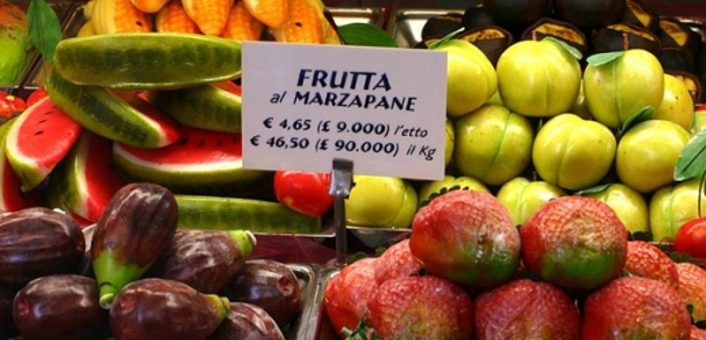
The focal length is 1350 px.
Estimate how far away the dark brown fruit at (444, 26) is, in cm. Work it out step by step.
Edge pixels: (421, 30), (461, 21)
Physical span ≈ 3.4 cm
Span in the image = √((461 - 421)² + (30 - 21)²) = 41 px
Depth = focal length · physical span / span in the image = 1350 · 3.4 / 41 = 112.0 cm
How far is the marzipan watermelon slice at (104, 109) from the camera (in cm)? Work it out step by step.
Edge pixels: (46, 89), (179, 134)
Physical span ≈ 8.9 cm
Span in the image = √((179 - 46)² + (134 - 89)²) = 140 px
Depth = focal length · physical span / span in the image = 1350 · 8.9 / 140 = 85.8 cm
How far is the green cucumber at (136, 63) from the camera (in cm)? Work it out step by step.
Edge pixels: (54, 60), (240, 60)
Physical span ≈ 11.8 cm
Span in the image = 240 - 54 = 186 px
Depth = focal length · physical span / span in the image = 1350 · 11.8 / 186 = 85.6 cm
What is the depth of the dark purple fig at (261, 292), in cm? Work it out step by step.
Edge pixels: (233, 278), (297, 312)
Physical span ≈ 3.7 cm
Span in the image = √((297 - 233)² + (312 - 278)²) = 72 px
Depth = focal length · physical span / span in the image = 1350 · 3.7 / 72 = 69.4 cm
